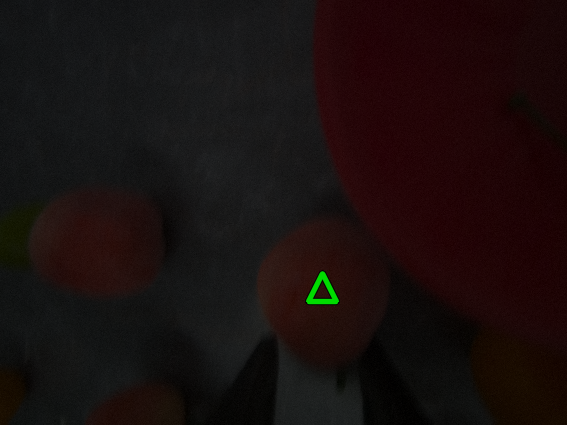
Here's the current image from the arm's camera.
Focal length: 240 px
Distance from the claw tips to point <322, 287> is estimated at 48 mm.
